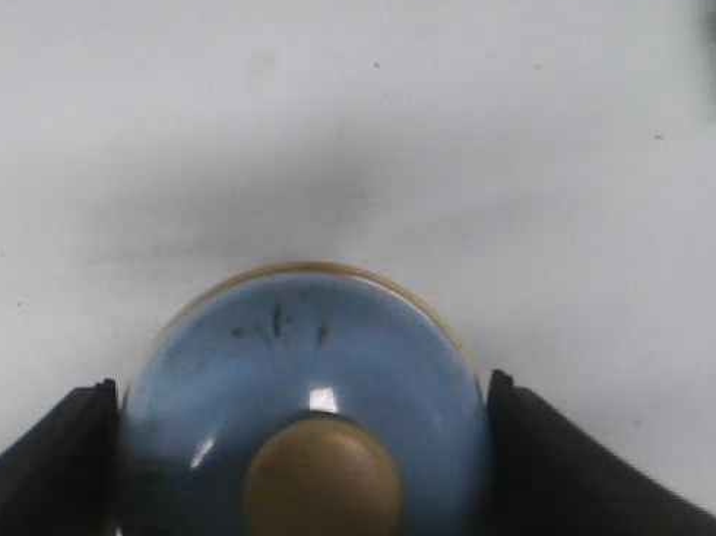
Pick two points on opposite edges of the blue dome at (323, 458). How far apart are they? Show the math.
Real size ≈ 5.2 cm
Edge pixels: (117, 464), (490, 454)
Apparent size = √((490 - 117)² + (464 - 454)²) = 373 px
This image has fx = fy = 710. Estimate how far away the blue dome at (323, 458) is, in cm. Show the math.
Distance from the camera = focal length · real size / apparent size = 710 · 5.2 / 373 = 9.9 cm
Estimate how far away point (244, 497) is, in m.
0.092
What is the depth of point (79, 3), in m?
0.181
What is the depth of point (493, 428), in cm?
10.8
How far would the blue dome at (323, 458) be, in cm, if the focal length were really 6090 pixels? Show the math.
Distance from the camera = focal length · real size / apparent size = 6090 · 5.2 / 373 = 84.9 cm
